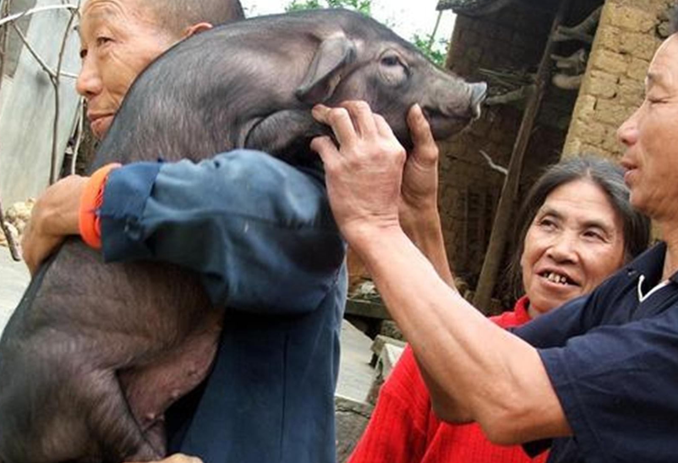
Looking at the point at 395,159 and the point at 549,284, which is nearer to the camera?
the point at 395,159

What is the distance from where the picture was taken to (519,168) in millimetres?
11711

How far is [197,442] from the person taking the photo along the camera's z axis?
1.83m

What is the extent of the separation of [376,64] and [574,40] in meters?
10.3

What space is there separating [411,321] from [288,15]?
0.60 metres

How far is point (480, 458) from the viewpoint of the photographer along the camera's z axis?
261cm

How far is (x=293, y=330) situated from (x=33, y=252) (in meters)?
0.45

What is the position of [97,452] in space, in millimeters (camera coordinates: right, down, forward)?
(-368, 336, 1829)

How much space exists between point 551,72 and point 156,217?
423 inches

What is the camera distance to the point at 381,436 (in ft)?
8.99

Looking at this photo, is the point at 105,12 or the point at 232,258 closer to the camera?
the point at 232,258

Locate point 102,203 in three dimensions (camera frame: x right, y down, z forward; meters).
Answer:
(-0.34, -0.04, 1.72)

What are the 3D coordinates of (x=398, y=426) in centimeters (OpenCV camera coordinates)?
(14, 45, 274)

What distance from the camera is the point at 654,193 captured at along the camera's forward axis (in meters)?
2.13

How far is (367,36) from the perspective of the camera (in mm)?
2095

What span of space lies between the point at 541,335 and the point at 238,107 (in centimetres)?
82

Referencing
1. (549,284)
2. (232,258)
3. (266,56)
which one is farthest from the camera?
(549,284)

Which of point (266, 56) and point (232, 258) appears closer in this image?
point (232, 258)

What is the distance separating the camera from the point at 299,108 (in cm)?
195

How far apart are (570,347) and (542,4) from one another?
39.7 ft

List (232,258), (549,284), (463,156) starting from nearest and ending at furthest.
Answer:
1. (232,258)
2. (549,284)
3. (463,156)

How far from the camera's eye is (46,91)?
1404 centimetres

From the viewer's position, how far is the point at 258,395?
1830 millimetres
